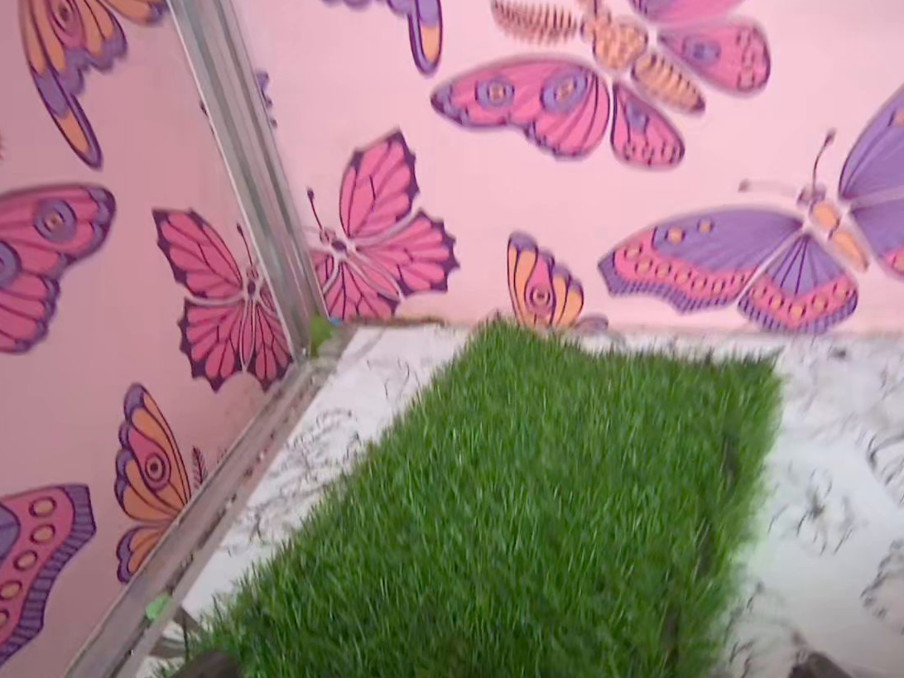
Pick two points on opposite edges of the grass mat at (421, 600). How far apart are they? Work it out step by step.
True span ~ 23.3 cm
Edges: (248, 577), (723, 642)
Span in the image = sqrt((723 - 248)**2 + (642 - 577)**2) = 479 px
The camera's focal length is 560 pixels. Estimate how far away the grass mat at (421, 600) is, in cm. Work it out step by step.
Distance = focal length * true span / span in the image = 560 * 23.3 / 479 = 27.2 cm
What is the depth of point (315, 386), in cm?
47.8
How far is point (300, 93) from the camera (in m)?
0.424
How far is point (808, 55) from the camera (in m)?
0.371
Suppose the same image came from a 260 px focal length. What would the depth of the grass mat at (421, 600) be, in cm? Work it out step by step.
Distance = focal length * true span / span in the image = 260 * 23.3 / 479 = 12.6 cm
